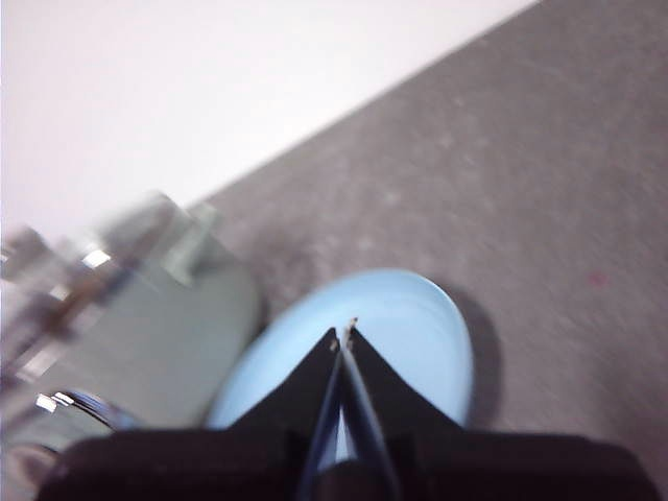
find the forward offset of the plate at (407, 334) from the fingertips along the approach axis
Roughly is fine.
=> 16 cm
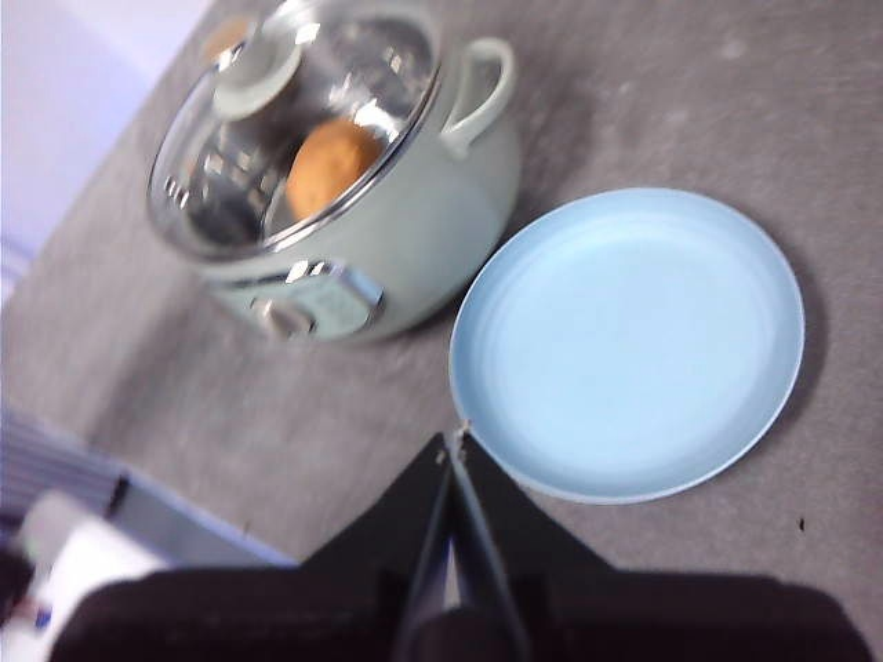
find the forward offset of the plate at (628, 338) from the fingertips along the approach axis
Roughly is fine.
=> 23 cm
